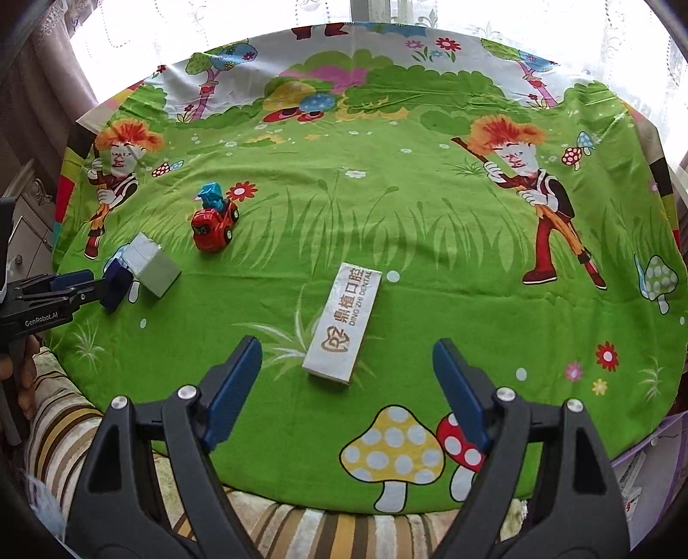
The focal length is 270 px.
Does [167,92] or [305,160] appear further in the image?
[167,92]

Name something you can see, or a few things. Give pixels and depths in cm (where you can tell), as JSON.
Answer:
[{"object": "long white dental box", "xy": [344, 325], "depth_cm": 16.3}, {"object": "striped cushion", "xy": [301, 531]}, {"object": "purple-rimmed bin", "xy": [641, 469]}]

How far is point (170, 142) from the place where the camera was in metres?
0.34

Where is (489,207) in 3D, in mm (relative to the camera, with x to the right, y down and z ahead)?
(139, -59, 229)

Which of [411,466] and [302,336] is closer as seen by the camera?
[411,466]

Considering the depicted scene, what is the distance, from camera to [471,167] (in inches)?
10.29

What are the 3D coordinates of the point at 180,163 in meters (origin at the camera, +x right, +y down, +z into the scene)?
(-0.258, -0.161, 0.325)

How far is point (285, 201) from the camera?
249mm

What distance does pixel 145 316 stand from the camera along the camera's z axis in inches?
7.52

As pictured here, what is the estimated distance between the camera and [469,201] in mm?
234

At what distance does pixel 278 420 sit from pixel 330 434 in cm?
3.4

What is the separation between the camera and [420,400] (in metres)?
0.15

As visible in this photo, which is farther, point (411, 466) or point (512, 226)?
point (512, 226)

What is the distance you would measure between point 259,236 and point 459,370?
0.20 metres

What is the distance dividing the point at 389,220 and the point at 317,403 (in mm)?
154

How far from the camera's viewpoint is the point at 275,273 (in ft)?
0.67

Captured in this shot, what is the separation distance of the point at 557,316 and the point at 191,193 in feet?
1.32

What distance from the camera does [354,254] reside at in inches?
8.20
